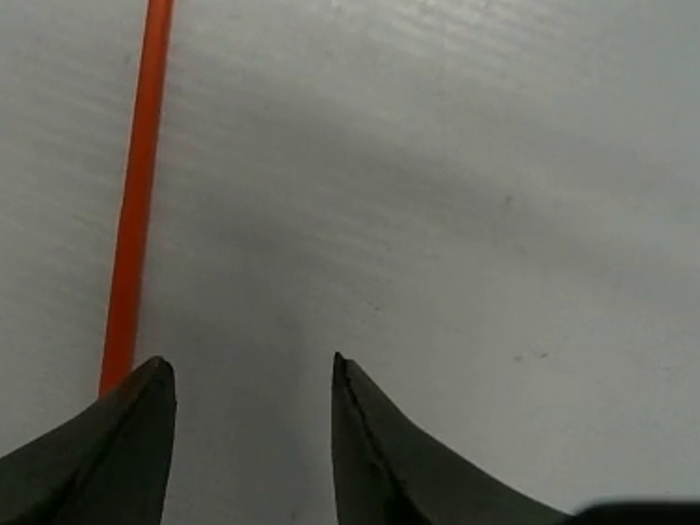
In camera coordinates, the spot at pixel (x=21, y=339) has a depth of 17.3 cm.
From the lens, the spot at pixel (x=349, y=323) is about 17.9 cm away.
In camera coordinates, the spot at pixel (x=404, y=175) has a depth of 17.0 cm.
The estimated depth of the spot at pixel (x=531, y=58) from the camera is 16.5 cm.
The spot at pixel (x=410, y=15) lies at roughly 16.0 cm from the camera.
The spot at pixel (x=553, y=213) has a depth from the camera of 17.6 cm.
